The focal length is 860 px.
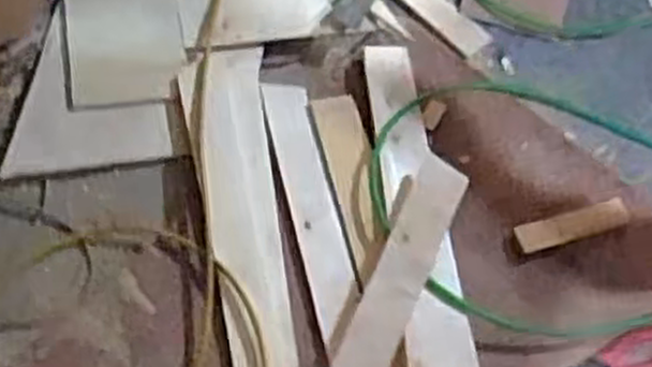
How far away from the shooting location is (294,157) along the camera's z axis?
113.4 cm

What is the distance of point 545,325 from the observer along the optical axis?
3.480ft

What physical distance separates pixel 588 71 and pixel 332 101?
1.240ft

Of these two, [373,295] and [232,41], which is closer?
[373,295]

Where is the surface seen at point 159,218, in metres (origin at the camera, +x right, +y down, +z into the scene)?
(-0.213, 0.044, 1.084)

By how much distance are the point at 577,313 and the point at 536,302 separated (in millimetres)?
53

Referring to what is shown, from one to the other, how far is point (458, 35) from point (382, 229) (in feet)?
1.093

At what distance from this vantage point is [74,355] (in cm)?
100.3

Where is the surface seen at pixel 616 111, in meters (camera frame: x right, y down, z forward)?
(0.404, -0.101, 1.236)

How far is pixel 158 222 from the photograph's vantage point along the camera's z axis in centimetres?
108.1

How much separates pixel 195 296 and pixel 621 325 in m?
0.522

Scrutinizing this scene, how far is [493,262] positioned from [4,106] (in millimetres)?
675

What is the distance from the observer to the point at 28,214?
3.504 ft

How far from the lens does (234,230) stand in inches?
41.87

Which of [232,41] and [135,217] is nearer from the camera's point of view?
[135,217]

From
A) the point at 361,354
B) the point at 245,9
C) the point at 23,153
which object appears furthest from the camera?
the point at 245,9

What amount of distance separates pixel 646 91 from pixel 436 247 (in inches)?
16.78

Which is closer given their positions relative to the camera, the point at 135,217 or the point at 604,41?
the point at 135,217

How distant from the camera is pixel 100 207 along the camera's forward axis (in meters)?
1.085

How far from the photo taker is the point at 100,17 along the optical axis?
1.173m

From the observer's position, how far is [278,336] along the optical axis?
1034 millimetres

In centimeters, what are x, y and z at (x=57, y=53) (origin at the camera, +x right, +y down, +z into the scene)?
(-36.7, -17.8, 115.5)

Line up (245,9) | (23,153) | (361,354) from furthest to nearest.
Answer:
1. (245,9)
2. (23,153)
3. (361,354)
